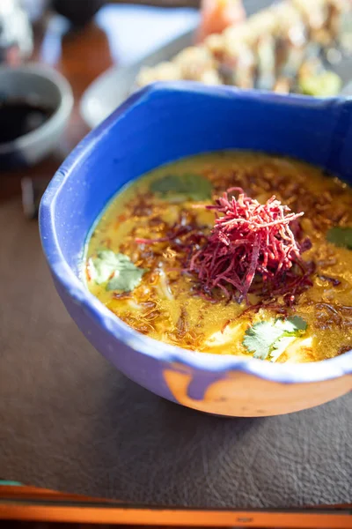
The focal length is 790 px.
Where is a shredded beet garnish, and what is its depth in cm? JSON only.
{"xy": [251, 249], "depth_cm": 34.9}
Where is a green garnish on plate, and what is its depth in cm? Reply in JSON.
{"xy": [273, 337], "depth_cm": 33.4}
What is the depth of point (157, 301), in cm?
35.5
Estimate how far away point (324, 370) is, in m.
0.28
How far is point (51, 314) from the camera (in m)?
0.40
